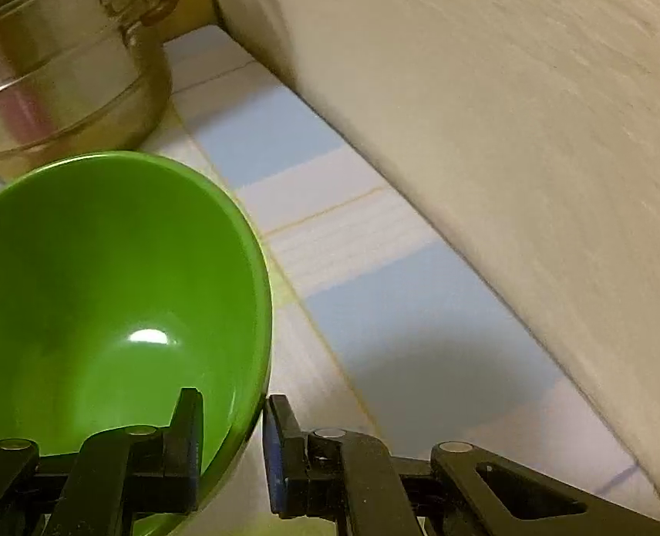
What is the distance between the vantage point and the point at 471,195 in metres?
0.392

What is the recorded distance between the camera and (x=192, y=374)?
0.193m

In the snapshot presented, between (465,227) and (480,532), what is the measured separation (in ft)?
1.192

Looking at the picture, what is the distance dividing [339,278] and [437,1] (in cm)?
21.4

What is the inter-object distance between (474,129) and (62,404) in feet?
0.918

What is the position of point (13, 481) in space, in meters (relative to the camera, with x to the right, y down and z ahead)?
(-0.045, 0.032, 0.070)

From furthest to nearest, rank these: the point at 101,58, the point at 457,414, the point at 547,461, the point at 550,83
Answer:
1. the point at 101,58
2. the point at 457,414
3. the point at 547,461
4. the point at 550,83

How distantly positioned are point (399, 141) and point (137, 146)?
29.7cm

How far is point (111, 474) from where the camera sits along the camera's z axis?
7.7 centimetres

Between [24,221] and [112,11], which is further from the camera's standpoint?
[112,11]

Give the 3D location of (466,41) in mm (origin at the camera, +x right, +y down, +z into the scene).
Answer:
(82, -128, 307)

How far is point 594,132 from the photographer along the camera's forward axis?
24.9 cm

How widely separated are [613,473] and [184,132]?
0.522 m

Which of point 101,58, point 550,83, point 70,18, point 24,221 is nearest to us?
point 24,221

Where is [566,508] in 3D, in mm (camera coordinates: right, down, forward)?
(36, 35, 75)

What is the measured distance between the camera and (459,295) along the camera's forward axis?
0.408m

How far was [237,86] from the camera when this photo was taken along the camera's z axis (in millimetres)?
648

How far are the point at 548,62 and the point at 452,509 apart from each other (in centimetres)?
23.7

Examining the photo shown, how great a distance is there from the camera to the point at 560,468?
0.313 m

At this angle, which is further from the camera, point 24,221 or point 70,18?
point 70,18

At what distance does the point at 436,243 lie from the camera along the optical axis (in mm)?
445

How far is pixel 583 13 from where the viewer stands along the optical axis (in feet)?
0.709
